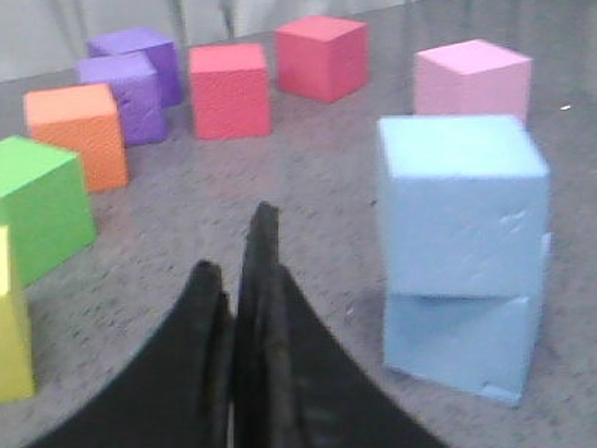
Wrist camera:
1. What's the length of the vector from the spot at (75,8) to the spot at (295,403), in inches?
28.6 inches
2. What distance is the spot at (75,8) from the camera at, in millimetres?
726 millimetres
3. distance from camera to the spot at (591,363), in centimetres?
37.0 centimetres
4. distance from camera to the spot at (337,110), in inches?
25.2 inches
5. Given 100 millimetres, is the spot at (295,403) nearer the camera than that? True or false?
true
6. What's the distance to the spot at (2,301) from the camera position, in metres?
0.318 metres
